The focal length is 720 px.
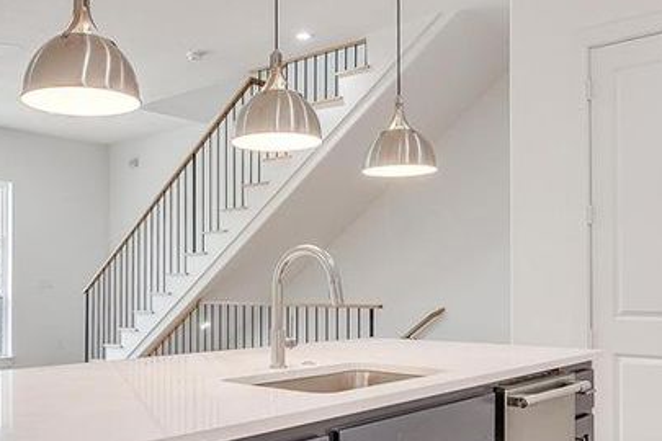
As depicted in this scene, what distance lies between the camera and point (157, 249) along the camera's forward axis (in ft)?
22.0

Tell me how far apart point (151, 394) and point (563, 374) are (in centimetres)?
161

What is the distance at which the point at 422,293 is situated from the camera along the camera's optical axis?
20.3ft

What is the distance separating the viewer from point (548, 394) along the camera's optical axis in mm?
2361

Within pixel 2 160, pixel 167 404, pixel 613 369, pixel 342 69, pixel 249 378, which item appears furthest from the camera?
pixel 2 160

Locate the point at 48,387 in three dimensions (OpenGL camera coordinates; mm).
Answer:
(-716, -423, -1715)

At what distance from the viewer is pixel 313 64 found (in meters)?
6.28

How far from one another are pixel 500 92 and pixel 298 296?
8.74 feet

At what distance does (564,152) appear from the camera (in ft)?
13.1

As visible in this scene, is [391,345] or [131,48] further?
[131,48]

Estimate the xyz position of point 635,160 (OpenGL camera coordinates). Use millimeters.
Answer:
(1482, 277, -3768)

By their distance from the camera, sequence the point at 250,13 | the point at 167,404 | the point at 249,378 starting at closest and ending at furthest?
the point at 167,404
the point at 249,378
the point at 250,13

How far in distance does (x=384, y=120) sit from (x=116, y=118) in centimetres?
359

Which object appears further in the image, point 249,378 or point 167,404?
point 249,378

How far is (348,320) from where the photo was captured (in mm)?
6045

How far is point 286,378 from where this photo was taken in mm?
2142

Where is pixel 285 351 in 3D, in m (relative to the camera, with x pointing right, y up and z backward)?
(-0.16, -0.45, -2.40)

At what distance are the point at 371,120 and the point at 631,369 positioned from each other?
2.39 metres

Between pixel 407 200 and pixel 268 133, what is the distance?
415cm

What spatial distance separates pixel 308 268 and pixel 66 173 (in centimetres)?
350

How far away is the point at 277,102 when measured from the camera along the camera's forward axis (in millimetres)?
2306

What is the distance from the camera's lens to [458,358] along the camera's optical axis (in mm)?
2594

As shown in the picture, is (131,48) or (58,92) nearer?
(58,92)
